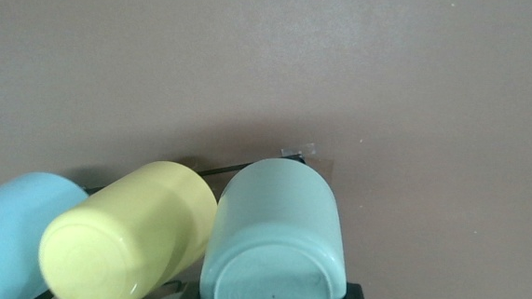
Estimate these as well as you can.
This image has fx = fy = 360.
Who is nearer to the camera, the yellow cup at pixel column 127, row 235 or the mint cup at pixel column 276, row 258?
the mint cup

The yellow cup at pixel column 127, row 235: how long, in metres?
0.098 metres

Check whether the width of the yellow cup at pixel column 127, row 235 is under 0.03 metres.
no

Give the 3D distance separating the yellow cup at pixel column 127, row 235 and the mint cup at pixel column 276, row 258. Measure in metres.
0.076 metres

